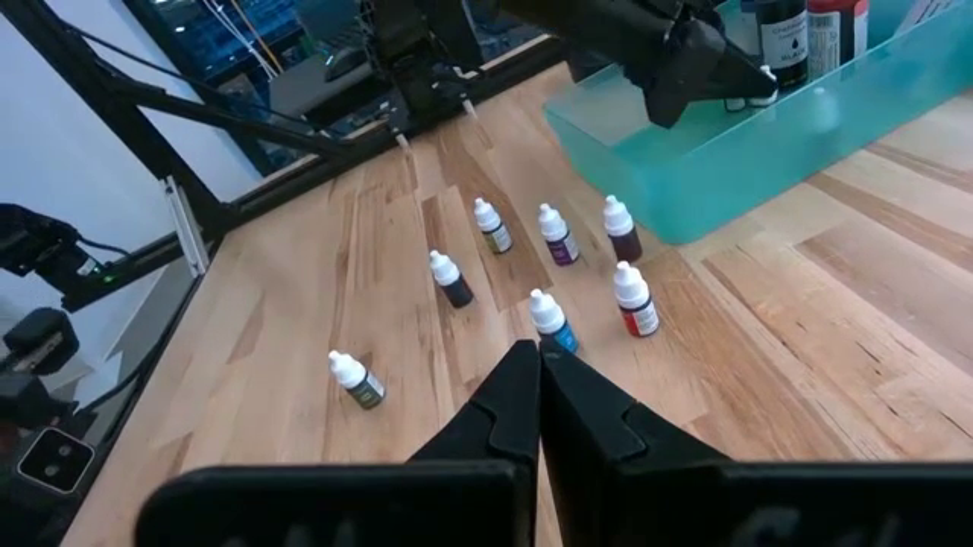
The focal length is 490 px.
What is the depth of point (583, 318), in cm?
31.7
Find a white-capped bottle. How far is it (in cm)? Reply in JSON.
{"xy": [633, 295], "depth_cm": 26.9}
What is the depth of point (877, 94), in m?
0.310
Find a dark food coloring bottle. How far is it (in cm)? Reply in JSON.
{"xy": [447, 275], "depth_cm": 36.1}
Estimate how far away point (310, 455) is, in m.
0.324
